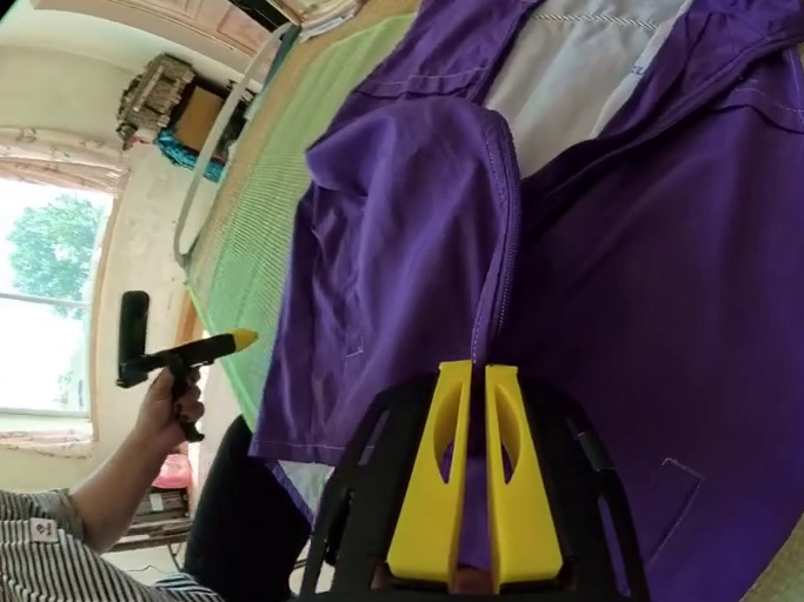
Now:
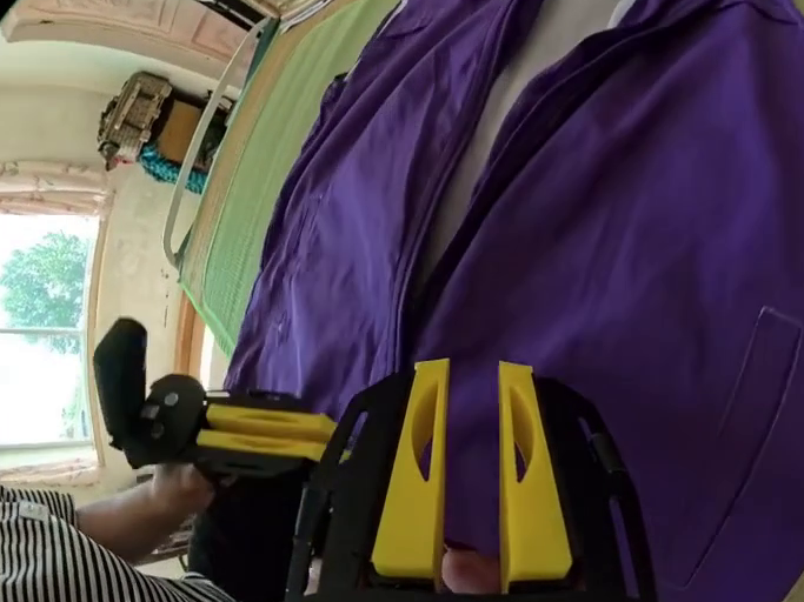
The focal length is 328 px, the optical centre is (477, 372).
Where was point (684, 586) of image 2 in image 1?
out of view
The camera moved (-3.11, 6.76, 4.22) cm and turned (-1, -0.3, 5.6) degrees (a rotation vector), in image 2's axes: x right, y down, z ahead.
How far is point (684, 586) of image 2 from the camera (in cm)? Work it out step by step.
Match in image 1: out of view, so can't triangulate
Depth by eye ≈ 15.2 cm
